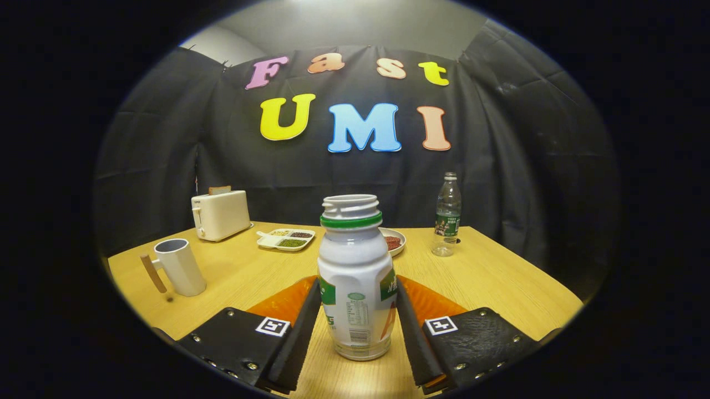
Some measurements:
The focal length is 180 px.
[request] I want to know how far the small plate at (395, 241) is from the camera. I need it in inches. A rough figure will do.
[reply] I'd estimate 18 in.
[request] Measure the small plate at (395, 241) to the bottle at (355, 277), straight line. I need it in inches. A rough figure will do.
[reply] Looks like 15 in.
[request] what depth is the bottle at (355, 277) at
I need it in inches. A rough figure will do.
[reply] 4 in from the camera.
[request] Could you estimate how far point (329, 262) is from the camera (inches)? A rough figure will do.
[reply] That's 4 in.
